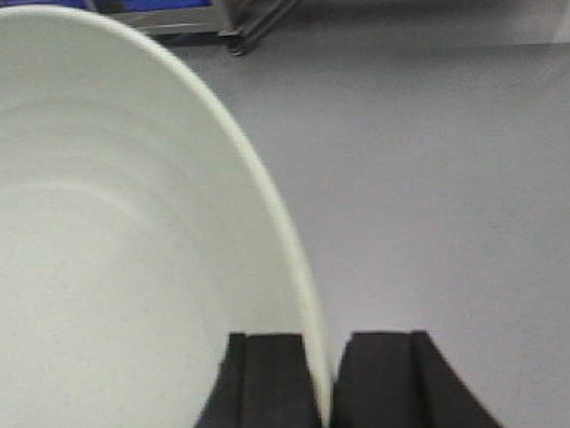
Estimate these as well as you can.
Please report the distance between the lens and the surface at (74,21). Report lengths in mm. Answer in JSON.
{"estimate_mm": 168}

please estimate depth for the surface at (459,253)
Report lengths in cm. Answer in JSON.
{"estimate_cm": 162.5}

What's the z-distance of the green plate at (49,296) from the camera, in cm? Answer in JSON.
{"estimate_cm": 21.2}

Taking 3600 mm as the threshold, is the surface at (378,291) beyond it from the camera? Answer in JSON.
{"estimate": false}

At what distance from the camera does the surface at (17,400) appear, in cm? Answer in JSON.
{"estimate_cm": 18.7}

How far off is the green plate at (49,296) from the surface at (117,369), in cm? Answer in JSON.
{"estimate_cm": 3.7}

